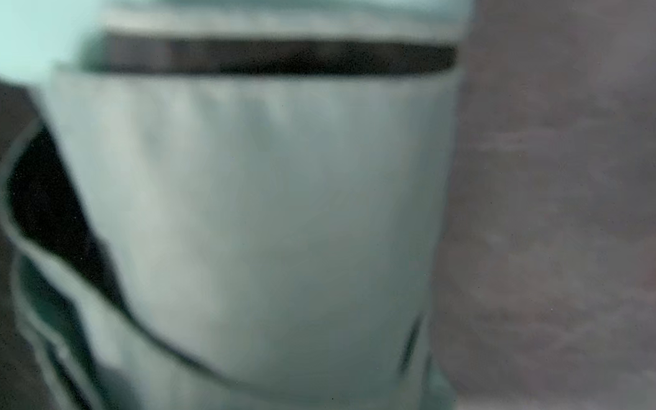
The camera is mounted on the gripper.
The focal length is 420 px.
### Looking at this photo, what's the depth of the point at column 534, row 46?
A) 4.0 inches
B) 2.5 inches
B

### please estimate depth for the point at column 594, row 149
A) 17.6 inches
B) 9.5 inches
C) 5.1 inches
D) 2.8 inches
D

### Tell me the distance from the viewpoint to the point at column 487, row 131.
A) 1.5 inches
B) 2.7 inches
B

### please estimate depth for the point at column 542, row 79
A) 12.4 inches
B) 7.3 inches
C) 2.6 inches
D) 4.3 inches
C

### Tell me whether the point at column 482, row 335 is closer to the camera than the point at column 583, row 85.
A) Yes
B) No
B

